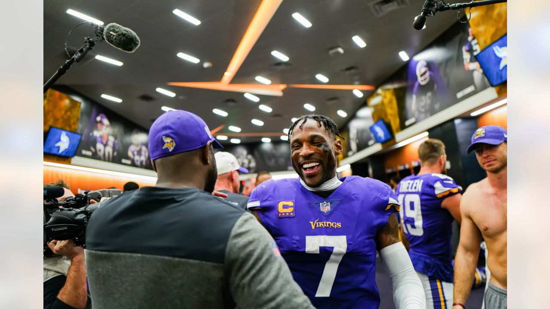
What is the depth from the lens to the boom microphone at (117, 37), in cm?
223.2
